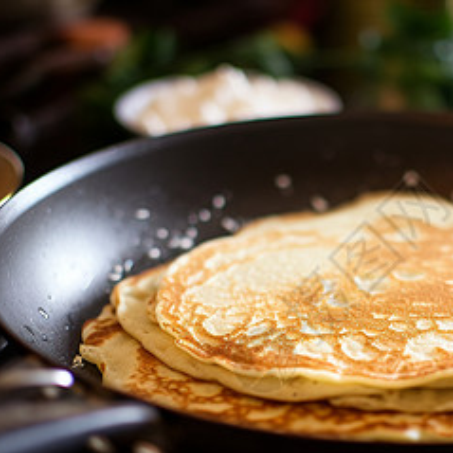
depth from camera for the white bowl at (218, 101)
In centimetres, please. 67.5 centimetres
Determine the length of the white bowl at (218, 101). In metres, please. 0.114 metres
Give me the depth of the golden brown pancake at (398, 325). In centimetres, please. 44.7 centimetres
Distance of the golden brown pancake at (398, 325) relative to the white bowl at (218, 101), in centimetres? 26.4 centimetres
